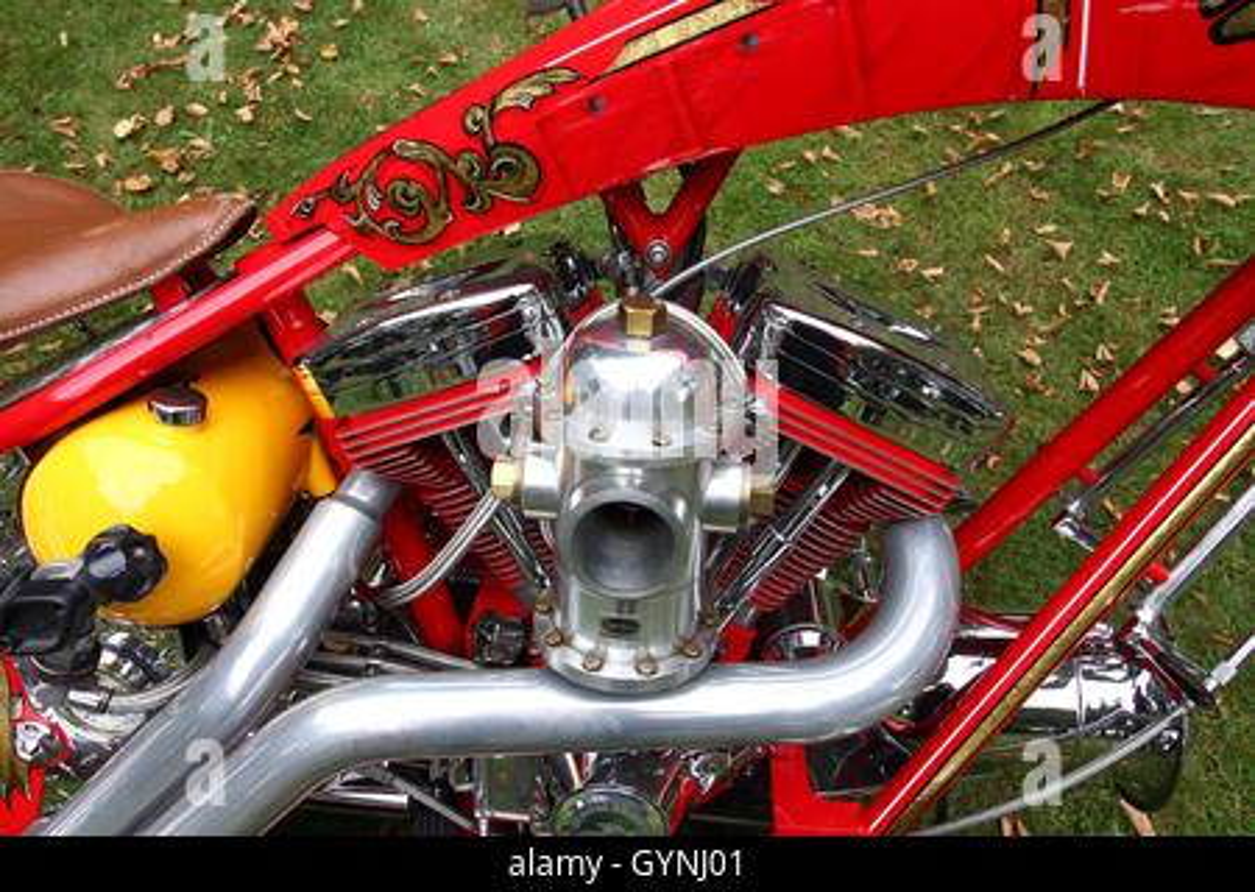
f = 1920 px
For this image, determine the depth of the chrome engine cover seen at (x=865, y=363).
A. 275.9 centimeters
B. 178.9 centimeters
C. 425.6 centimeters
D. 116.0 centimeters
D
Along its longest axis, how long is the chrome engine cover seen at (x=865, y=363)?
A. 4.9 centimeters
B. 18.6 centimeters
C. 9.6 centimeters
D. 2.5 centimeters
B
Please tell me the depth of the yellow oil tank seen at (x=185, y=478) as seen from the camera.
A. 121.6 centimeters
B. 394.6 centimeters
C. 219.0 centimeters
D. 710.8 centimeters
A
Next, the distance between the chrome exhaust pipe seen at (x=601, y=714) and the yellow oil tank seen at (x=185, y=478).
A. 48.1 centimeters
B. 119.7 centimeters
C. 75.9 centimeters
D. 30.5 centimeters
D
